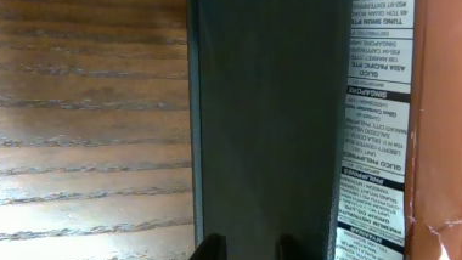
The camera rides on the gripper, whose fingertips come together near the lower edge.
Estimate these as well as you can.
Input: Need the vertical delta between the gripper's pointing axis and the brown box at (458, 17) in end-effector coordinates.
Output: Up: 56 millimetres.
Input: Would a move to the left bring the gripper in line with the brown box at (458, 17)? Answer yes or no.
Output: No.
